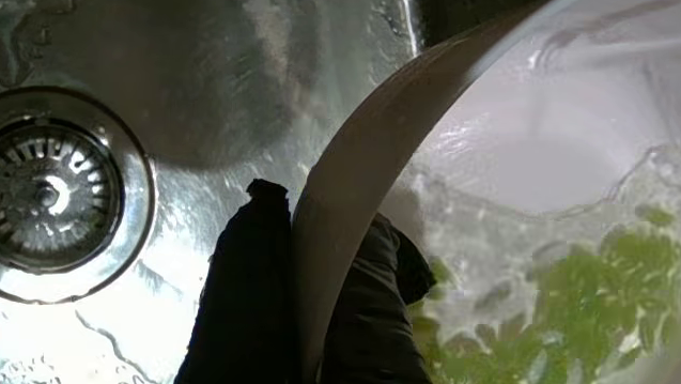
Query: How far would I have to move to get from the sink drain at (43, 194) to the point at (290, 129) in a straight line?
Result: About 5.6 inches, straight-line.
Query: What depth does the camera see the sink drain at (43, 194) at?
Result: Looks like 14.0 inches.
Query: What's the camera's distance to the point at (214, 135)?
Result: 15.3 inches, roughly.
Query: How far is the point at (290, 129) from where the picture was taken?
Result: The camera is 16.0 inches from the point at (290, 129).
